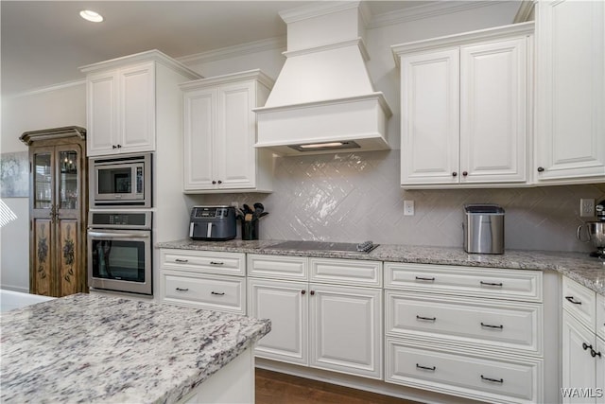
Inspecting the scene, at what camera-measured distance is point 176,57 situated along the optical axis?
3.37m

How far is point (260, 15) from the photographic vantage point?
8.45ft

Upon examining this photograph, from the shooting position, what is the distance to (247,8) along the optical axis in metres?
2.48

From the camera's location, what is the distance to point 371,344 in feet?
6.72

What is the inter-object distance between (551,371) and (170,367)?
202 cm

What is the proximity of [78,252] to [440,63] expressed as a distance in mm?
3810

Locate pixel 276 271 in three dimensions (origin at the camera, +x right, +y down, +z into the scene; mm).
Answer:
(-188, 498, 2287)

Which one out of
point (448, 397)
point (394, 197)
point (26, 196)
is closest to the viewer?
point (448, 397)

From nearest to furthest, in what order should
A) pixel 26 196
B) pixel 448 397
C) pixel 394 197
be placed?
pixel 448 397, pixel 394 197, pixel 26 196

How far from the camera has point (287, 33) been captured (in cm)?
258

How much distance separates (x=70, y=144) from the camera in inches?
132

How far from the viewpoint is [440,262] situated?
189cm

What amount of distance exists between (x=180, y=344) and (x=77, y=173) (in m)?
3.39

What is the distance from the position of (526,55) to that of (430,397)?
2241 mm

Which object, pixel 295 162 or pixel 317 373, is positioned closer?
pixel 317 373

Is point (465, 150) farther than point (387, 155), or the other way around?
point (387, 155)

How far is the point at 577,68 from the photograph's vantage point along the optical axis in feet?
5.51

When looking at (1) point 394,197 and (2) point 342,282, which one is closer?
(2) point 342,282

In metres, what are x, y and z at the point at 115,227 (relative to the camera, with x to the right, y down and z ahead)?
(-1.65, 0.23, 2.80)

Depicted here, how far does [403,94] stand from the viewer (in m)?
2.24

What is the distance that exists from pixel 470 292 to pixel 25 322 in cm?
199

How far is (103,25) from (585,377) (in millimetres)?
3949

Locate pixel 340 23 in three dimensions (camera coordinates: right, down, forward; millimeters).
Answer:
(288, -1343, 2383)
